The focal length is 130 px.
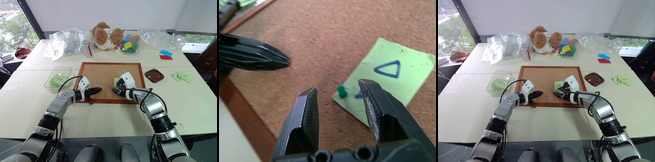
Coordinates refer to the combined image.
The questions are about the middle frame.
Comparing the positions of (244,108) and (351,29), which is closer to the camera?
(244,108)

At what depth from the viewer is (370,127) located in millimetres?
87

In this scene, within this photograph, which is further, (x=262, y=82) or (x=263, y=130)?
(x=262, y=82)

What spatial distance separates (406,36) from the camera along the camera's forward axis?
149 mm

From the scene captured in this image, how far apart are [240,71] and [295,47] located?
75mm

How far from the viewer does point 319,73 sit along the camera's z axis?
5.60 inches

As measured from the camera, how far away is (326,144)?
0.107 meters

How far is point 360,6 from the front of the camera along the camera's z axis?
0.188 m

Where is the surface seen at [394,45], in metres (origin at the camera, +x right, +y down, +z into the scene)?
(0.075, -0.039, 0.144)

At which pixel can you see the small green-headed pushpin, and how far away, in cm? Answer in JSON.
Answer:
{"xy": [341, 91], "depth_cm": 12.0}

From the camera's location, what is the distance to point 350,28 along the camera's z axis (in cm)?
16.9

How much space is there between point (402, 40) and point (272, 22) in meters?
0.183

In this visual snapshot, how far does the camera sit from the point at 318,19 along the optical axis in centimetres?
18.8

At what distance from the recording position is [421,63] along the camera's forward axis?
0.426ft

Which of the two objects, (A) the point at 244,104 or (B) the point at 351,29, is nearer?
(A) the point at 244,104

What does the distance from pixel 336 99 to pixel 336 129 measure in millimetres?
26

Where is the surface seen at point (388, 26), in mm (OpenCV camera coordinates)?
(77, -67, 161)

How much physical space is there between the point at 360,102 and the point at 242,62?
12.2 cm
